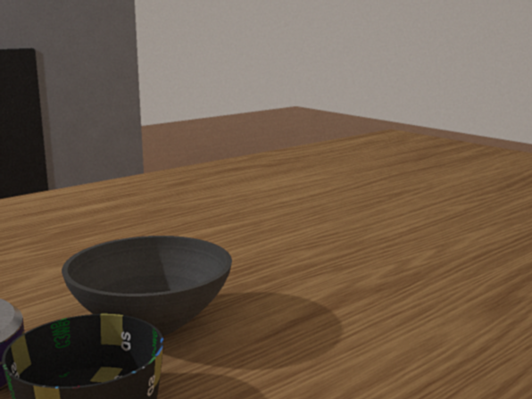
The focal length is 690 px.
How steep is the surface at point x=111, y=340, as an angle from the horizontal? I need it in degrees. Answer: 82
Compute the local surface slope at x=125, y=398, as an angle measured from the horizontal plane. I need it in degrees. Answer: 82
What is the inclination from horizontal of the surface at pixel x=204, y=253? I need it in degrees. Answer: 70
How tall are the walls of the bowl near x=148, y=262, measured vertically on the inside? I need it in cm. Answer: 3.9
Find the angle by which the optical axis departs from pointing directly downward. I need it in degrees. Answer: 74
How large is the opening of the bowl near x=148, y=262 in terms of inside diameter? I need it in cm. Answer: 10.3
